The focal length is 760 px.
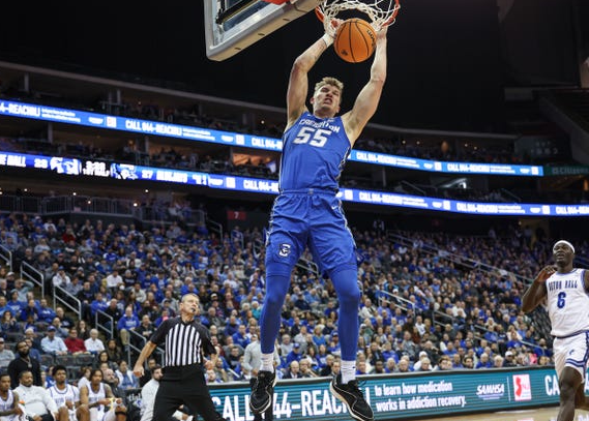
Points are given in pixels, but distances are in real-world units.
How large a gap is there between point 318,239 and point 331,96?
1140 millimetres

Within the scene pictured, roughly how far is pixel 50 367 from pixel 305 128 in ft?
36.6

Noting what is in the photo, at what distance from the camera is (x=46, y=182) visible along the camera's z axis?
29630 mm

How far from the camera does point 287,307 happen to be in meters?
21.5

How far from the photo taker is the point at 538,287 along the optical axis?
8.76 metres

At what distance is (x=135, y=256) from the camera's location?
73.5 feet

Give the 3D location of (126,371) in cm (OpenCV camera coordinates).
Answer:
(-326, 314, 1471)

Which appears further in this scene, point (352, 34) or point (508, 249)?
point (508, 249)

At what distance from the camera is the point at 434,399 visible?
18.0m

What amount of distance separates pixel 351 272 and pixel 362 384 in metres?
11.8

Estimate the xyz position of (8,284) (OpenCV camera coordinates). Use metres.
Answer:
(-6.76, 1.77, 17.94)

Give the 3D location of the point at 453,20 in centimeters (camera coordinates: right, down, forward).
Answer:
(913, -1091, 4330)

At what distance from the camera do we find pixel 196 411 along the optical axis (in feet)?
29.3

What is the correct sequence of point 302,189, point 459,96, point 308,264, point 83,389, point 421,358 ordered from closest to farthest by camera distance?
1. point 302,189
2. point 83,389
3. point 421,358
4. point 308,264
5. point 459,96

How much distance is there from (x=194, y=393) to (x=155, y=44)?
2773 centimetres

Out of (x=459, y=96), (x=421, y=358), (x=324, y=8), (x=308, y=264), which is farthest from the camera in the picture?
(x=459, y=96)

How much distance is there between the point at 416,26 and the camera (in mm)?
41753

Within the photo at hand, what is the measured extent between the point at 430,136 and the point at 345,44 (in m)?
36.9

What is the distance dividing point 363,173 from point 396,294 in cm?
1584

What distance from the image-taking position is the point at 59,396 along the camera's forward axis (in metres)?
12.8

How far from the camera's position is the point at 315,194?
5.41 m

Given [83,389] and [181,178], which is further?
[181,178]
